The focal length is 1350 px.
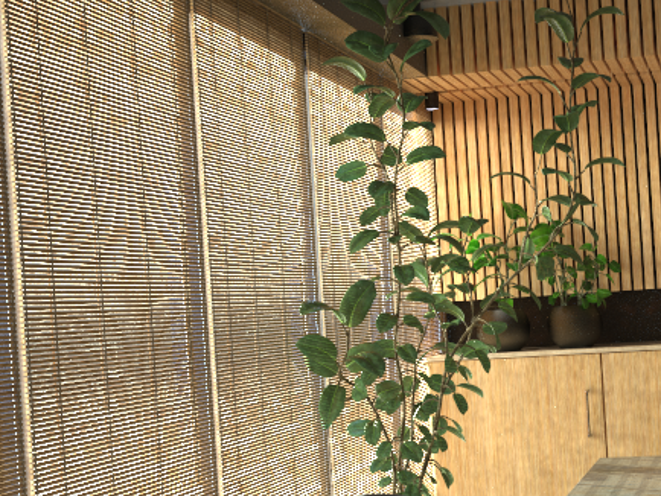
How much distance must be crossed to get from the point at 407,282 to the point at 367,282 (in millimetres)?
200

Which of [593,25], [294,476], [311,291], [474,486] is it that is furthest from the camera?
[474,486]

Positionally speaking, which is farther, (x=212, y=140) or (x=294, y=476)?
(x=294, y=476)

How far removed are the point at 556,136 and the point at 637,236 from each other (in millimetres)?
2638

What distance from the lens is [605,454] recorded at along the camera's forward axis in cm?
868

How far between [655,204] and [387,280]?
2.19 m

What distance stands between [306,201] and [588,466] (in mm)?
3069

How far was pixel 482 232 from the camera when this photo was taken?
379 inches

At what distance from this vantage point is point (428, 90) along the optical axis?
9103mm

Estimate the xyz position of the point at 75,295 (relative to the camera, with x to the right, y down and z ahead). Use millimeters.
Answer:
(-826, 159, 4508)

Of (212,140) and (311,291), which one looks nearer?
(212,140)

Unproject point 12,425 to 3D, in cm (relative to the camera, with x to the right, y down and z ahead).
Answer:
(-93, 53, 408)

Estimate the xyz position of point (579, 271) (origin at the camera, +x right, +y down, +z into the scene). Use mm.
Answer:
(1748, 164, 9376)

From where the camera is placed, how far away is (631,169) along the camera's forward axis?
9.29 m

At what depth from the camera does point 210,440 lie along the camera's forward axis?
551cm

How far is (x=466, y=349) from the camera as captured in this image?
7.46 metres

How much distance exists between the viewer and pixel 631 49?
8192 millimetres

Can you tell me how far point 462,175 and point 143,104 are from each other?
15.7 feet

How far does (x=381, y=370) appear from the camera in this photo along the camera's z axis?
6290 mm

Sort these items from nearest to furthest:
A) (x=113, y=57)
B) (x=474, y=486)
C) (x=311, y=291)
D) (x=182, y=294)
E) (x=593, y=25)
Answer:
(x=113, y=57)
(x=182, y=294)
(x=311, y=291)
(x=593, y=25)
(x=474, y=486)

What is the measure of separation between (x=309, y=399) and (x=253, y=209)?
1270 mm

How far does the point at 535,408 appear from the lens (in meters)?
8.83
